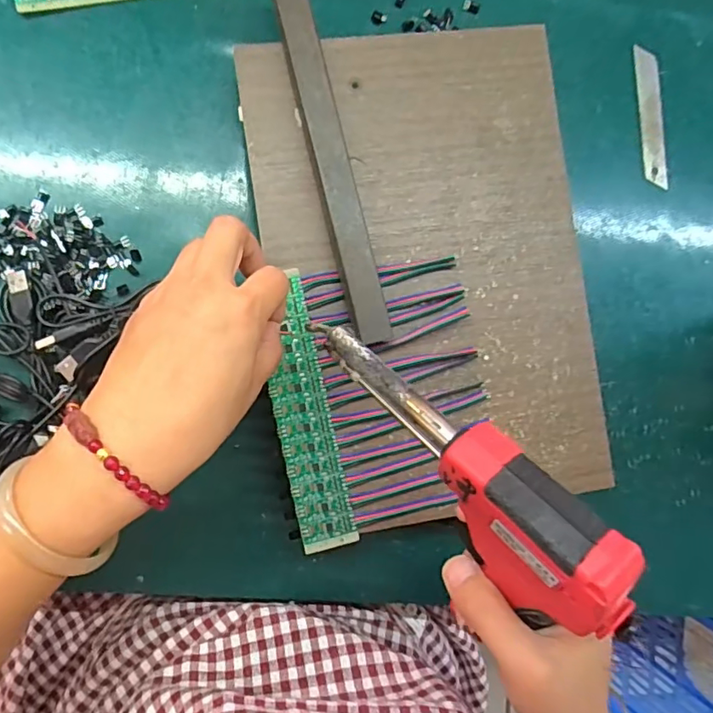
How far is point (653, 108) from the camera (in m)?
0.389
